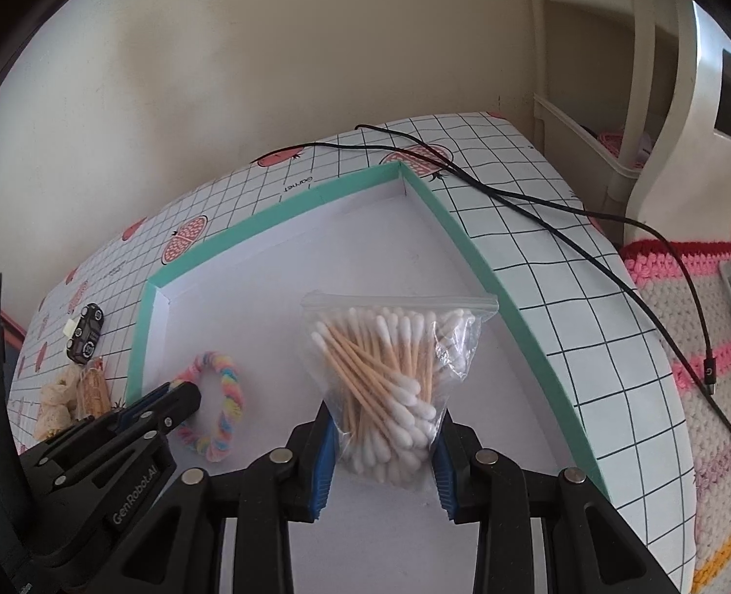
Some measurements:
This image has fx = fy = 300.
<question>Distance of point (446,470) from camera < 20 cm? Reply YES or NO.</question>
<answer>YES.</answer>
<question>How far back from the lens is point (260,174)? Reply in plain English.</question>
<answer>Approximately 31.1 cm.</answer>
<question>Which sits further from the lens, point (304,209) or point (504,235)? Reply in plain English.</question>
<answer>Point (304,209) is further.</answer>
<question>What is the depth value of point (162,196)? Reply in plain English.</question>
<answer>40.6 cm, roughly.</answer>
